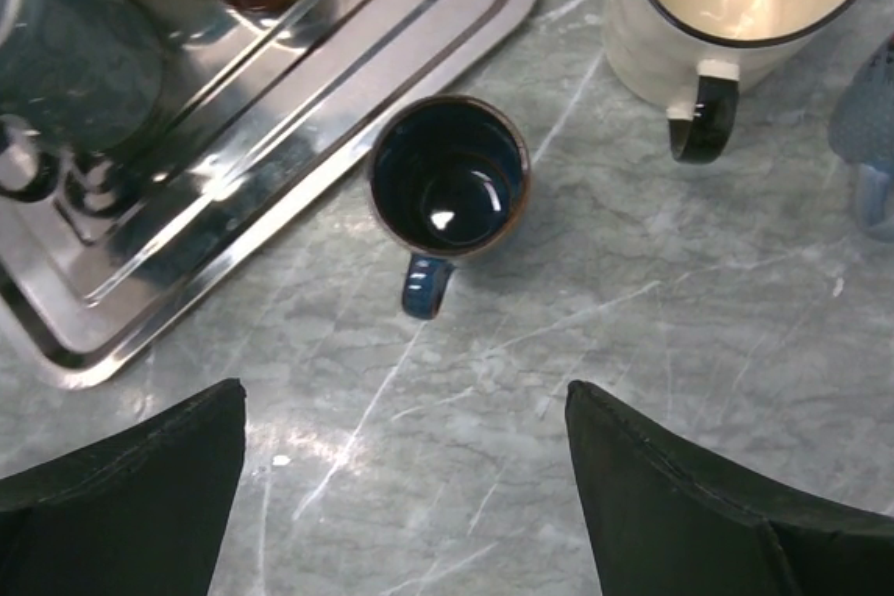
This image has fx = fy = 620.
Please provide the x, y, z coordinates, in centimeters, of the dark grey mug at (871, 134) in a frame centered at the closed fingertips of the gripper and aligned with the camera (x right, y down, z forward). (18.7, -9.4, 9.8)
